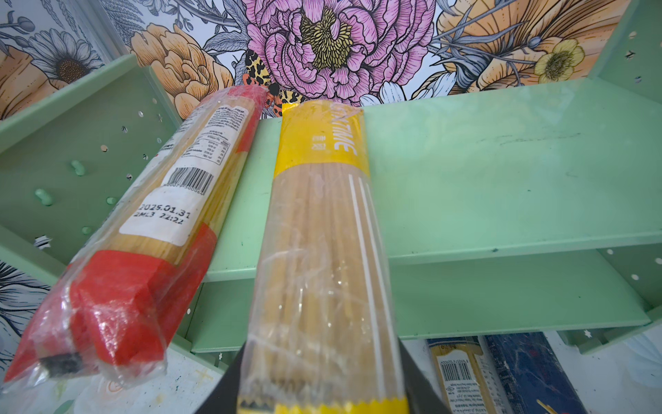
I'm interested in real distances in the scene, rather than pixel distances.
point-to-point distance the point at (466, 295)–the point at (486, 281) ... 3.3 cm
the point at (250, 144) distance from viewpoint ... 23.7 cm
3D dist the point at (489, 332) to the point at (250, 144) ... 30.8 cm
